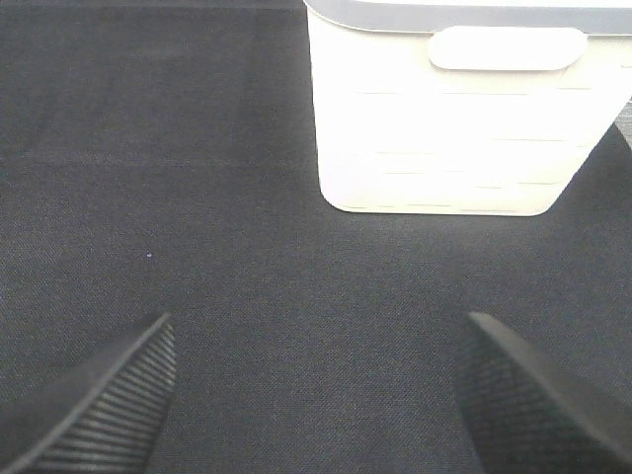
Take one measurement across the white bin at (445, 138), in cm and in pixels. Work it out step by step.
Real size ≈ 21.0 cm
Opposite edges: (314, 108), (622, 108)
Size in the image = 622 - 314 = 308 px
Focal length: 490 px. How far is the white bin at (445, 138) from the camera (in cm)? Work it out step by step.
Depth = focal length * real size / size in the image = 490 * 21.0 / 308 = 33.4 cm
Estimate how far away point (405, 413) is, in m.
0.342
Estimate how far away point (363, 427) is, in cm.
33.7
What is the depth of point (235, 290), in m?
0.403
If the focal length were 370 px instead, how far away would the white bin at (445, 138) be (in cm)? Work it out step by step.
Depth = focal length * real size / size in the image = 370 * 21.0 / 308 = 25.2 cm
